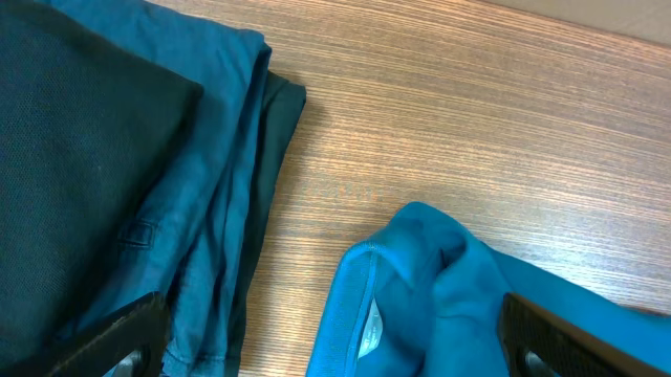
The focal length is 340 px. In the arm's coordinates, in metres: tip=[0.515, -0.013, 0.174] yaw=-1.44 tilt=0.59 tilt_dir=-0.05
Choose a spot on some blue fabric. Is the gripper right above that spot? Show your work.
Blue fabric: pixel (180, 242)
Going straight down, the gripper lands at: (306, 257)
Error right in the picture ≈ -0.074 m
Error up in the picture ≈ 0.015 m
Picture right, in the arm's axes = (cos(yaw), sin(yaw)) = (cos(-1.44), sin(-1.44)) = (0.130, -0.991)
Picture up, in the arm's axes = (-sin(yaw), cos(yaw)) = (0.991, 0.130)
Move = error right × picture right + error up × picture up = -0.074 × (0.130, -0.991) + 0.015 × (0.991, 0.130) = (0.005, 0.075) m
Target = tip + move = (0.515, -0.013) + (0.005, 0.075) = (0.520, 0.062) m
Length of the move = √(0.005² + 0.075²) = 0.075 m
Lined up (within 0.02 m)? 0.075 ≥ 0.02, so no
